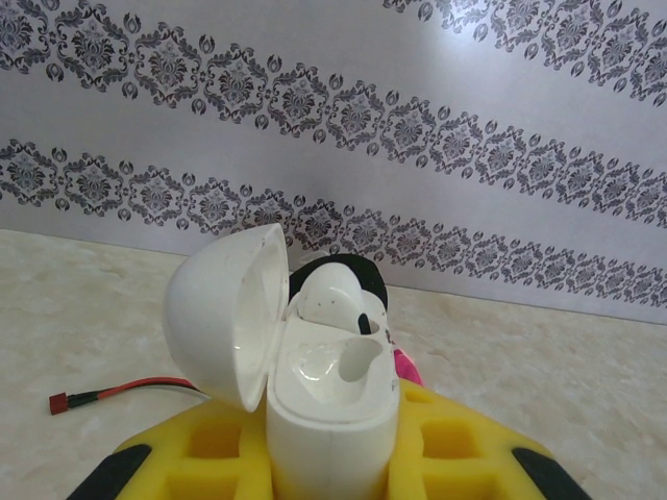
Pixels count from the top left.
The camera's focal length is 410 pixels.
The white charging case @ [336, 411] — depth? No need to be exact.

~0.06 m

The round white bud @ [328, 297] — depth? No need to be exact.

~0.08 m

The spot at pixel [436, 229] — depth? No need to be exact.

~0.51 m

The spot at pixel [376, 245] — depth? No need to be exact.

~0.51 m

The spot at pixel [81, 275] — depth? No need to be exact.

~0.41 m

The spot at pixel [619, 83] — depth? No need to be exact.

~0.43 m

